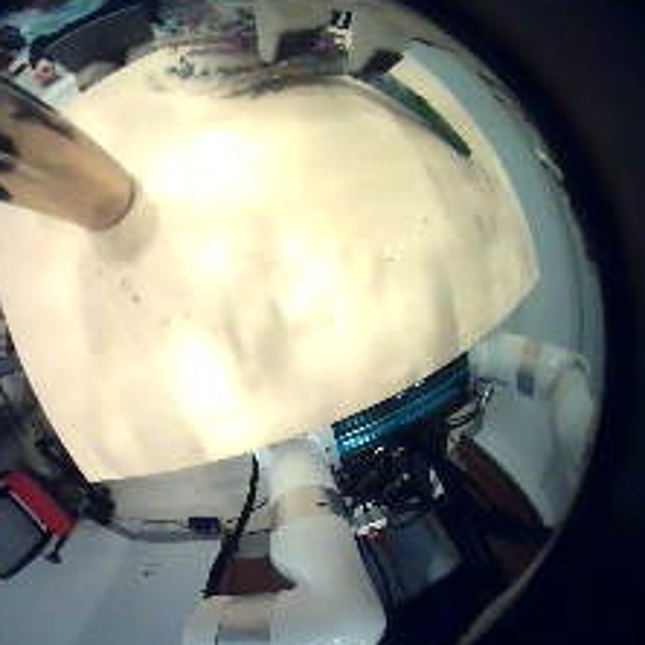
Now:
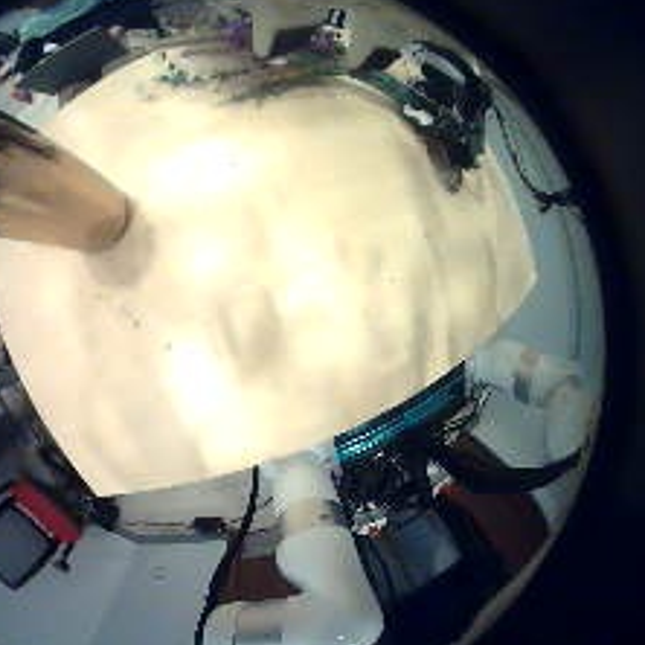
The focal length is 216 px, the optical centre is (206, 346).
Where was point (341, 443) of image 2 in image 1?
[341, 433]
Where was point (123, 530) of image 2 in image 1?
[117, 525]
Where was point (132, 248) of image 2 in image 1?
[134, 225]
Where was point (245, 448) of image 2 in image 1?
[242, 432]
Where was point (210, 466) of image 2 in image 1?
[205, 449]
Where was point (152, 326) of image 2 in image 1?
[152, 302]
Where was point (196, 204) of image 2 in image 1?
[199, 186]
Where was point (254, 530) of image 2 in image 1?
[251, 529]
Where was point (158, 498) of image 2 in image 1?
[154, 495]
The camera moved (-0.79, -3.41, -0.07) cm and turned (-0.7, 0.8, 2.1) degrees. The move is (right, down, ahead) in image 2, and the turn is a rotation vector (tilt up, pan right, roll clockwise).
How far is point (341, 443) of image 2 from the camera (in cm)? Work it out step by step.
In image 1: (341, 433)
Lens distortion: too large to triangulate
Depth ≈ 34.6 cm
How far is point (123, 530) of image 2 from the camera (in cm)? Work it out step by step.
In image 1: (117, 525)
Lens distortion: too large to triangulate
Depth ≈ 142.6 cm
